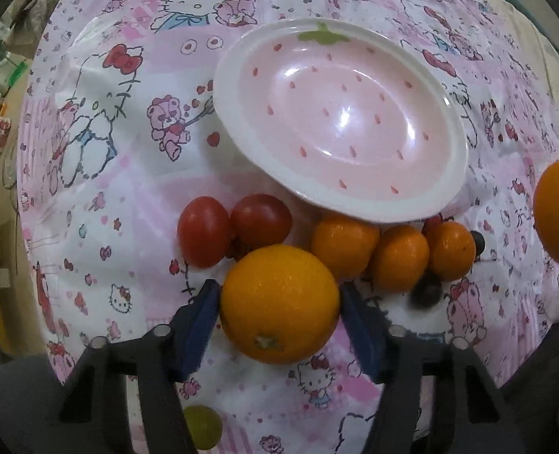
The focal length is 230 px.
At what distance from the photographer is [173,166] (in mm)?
132

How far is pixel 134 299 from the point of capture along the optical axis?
4.57 inches

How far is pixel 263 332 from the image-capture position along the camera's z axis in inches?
3.45

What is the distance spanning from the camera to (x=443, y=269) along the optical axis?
12.8cm

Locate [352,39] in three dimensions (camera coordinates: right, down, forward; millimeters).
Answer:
(70, -179, 160)

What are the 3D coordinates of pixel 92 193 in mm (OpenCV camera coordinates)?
(-122, -22, 114)

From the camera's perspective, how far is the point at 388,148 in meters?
0.157

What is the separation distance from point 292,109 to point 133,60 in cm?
14.3

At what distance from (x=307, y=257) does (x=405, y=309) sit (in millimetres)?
94

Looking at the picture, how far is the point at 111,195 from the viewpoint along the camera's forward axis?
11.9 centimetres

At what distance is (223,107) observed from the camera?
0.122 metres

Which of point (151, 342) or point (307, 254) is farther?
point (307, 254)

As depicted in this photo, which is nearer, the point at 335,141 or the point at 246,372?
the point at 246,372

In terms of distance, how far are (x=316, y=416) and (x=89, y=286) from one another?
6.75 inches

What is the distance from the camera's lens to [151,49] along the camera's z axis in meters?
0.132

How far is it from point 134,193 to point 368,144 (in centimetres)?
16.4

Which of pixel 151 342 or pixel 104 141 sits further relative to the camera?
pixel 104 141

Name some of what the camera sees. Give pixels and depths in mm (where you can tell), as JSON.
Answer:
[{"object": "large orange", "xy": [279, 304], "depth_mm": 89}, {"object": "green grape", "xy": [202, 427]}, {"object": "empty pink strawberry plate", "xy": [353, 204], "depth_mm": 116}]
